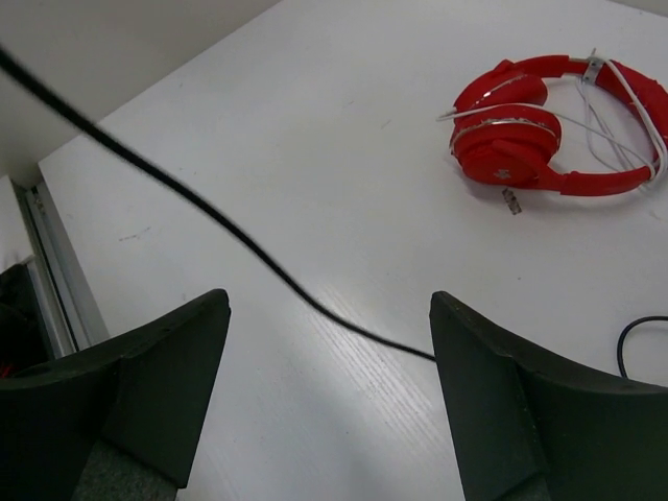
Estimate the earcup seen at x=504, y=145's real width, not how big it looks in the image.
~9.0 cm

